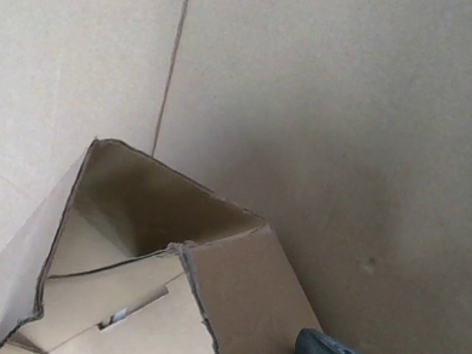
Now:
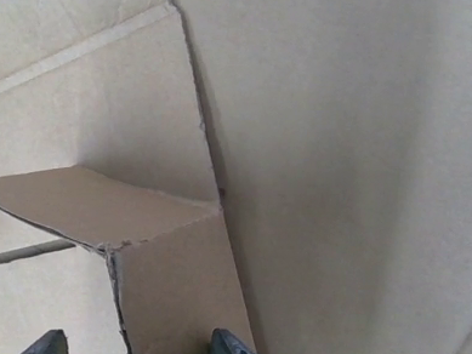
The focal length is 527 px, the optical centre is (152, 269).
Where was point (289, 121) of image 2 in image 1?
[447, 190]
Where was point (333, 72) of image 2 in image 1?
out of view
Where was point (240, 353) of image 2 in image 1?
on the gripper
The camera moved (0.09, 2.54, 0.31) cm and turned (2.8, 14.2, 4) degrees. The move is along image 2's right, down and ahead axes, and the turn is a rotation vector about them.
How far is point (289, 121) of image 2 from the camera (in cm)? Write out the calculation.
Match in image 1: (447, 190)
Lens distortion: small
With the camera's turn undone = (447, 190) rotated by (-2.8, -14.2, -4) degrees = (288, 208)
Shift in y = 208 - 121 = 87 px
Pixels from centre = 208 - 269 = -61 px
Depth = (focal length × move down - pixels from centre × move ahead) / shift = (527 × 2.54 - (-61) × 0.31) / 87 = (1338.58 - (-18.91)) / 87 = 1357.49 / 87 = 15.6 cm
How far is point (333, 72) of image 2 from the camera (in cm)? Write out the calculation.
Match in image 1: out of view, so can't triangulate
Estimated depth ≈ 14.8 cm
